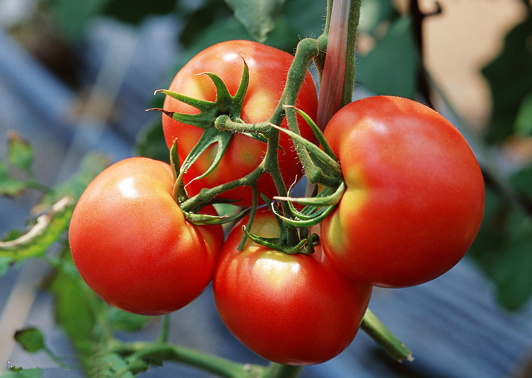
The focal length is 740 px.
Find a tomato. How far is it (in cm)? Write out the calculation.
Position in the image: (401, 193)
Edges: (395, 97), (406, 286)
Apparent size = √((406 - 395)² + (286 - 97)²) = 189 px
Actual size ≈ 7.4 cm
Depth = focal length · actual size / apparent size = 740 · 7.4 / 189 = 29.0 cm
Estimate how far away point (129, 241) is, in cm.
32.8
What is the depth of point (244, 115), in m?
0.325
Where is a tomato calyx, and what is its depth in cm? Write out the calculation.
Position in the image: (209, 118)
Edges: (182, 174), (242, 59)
Apparent size = √((242 - 182)² + (174 - 59)²) = 130 px
Actual size ≈ 5.7 cm
Depth = focal length · actual size / apparent size = 740 · 5.7 / 130 = 32.4 cm
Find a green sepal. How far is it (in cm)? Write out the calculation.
Position in the image: (314, 151)
Edges: (270, 124), (341, 171)
Apparent size = √((341 - 270)² + (171 - 124)²) = 85 px
Actual size ≈ 3.4 cm
Depth = focal length · actual size / apparent size = 740 · 3.4 / 85 = 29.6 cm
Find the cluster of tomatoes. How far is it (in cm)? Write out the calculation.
Position in the image: (257, 281)
Edges: (72, 242), (481, 191)
Apparent size = √((481 - 72)² + (242 - 191)²) = 412 px
Actual size ≈ 18.0 cm
Depth = focal length · actual size / apparent size = 740 · 18.0 / 412 = 32.3 cm
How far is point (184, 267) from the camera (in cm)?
33.3
